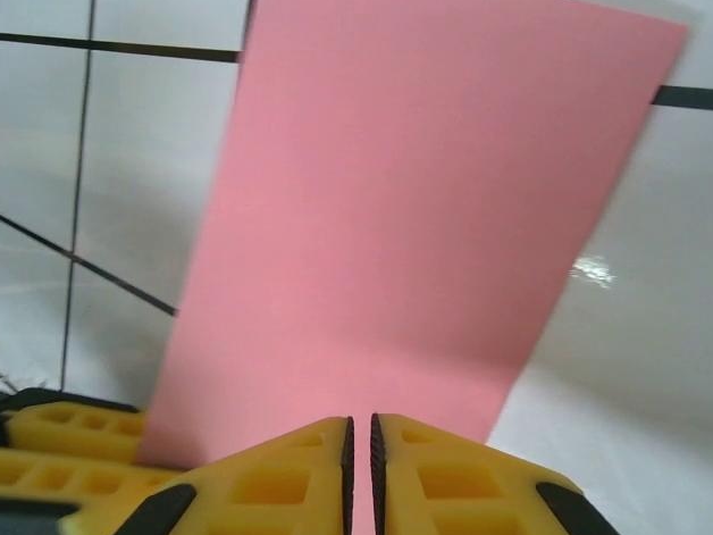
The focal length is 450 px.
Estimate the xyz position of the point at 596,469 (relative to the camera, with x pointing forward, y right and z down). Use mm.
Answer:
(104, 56, 47)

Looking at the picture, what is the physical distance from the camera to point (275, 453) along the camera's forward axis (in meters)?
0.072

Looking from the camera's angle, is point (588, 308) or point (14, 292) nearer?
point (588, 308)

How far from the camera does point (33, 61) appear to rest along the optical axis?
229mm

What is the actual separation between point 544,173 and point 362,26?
0.067 metres

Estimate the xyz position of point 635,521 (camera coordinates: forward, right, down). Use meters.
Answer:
(0.101, 0.063, 0.058)

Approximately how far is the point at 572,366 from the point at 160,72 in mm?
179

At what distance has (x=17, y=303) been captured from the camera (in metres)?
0.259

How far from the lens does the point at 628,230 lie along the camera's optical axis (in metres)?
0.098

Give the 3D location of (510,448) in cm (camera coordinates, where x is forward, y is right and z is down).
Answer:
(11.4, 4.0, 4.6)

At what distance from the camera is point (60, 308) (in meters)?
0.232

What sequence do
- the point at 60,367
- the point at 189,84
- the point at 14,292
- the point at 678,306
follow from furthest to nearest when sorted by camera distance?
the point at 14,292, the point at 60,367, the point at 189,84, the point at 678,306

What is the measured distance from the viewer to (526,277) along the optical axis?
0.360 feet

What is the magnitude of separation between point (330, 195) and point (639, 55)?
8.3 centimetres

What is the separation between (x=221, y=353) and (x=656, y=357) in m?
0.137

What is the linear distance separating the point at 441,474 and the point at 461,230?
65 mm

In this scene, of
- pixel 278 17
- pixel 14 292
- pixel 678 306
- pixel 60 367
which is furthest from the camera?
pixel 14 292

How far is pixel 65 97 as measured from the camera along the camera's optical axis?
0.708ft

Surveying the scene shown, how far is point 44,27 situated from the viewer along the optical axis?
0.221m

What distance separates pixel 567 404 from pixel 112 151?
0.661ft

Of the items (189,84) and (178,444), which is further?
(189,84)

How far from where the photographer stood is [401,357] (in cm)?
12.7
